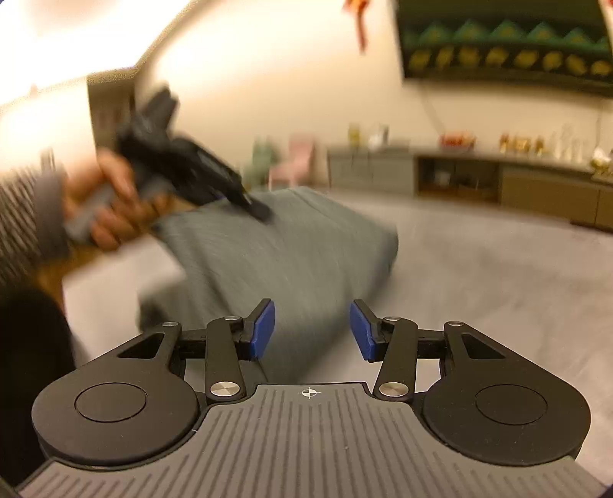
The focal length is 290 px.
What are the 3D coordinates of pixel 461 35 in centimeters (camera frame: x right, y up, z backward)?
(82.6, 118.7, -108.9)

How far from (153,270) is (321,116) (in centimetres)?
189.5

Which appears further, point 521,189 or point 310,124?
point 310,124

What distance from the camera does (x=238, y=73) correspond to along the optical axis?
7.530 feet

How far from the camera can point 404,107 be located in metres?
1.595

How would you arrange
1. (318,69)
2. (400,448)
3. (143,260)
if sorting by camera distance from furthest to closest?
(318,69), (143,260), (400,448)

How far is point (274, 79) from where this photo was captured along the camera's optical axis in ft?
6.885

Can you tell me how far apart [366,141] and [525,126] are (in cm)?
108.7

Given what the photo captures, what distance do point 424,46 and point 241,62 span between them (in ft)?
5.711

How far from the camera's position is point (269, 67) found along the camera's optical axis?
2.072 m

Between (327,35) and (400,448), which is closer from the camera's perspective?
(400,448)

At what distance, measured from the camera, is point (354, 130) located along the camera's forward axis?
6.152 ft

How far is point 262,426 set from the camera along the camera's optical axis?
0.049 meters

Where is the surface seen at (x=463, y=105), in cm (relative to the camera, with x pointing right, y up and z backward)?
(88.2, 84.2, -135.4)

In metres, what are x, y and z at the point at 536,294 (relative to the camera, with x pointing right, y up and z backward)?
(0.260, -0.053, -0.253)

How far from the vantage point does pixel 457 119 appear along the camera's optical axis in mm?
1416

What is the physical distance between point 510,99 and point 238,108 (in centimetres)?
233.5

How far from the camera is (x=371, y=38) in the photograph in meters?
1.492

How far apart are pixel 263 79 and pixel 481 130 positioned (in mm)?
1819

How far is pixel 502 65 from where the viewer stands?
1.037m

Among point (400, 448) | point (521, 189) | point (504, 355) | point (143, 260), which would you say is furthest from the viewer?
point (521, 189)

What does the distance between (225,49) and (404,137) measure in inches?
80.45

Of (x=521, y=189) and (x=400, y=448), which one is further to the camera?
(x=521, y=189)
